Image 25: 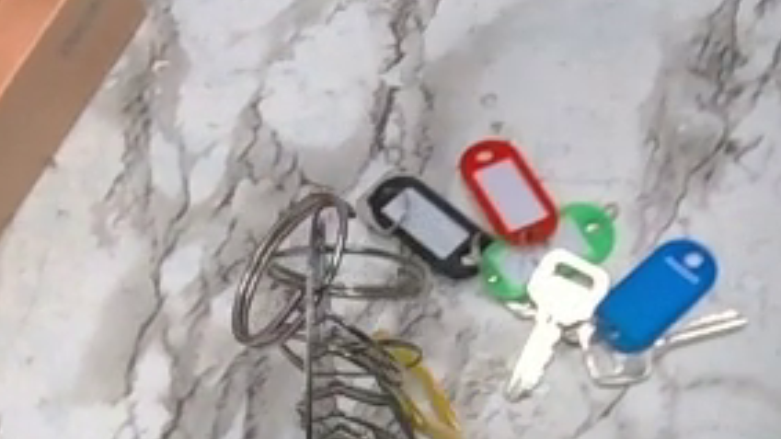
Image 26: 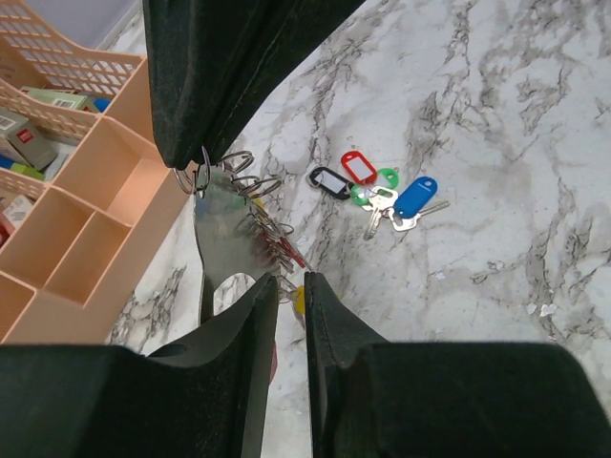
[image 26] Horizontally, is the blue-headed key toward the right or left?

right

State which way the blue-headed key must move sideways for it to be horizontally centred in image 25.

left

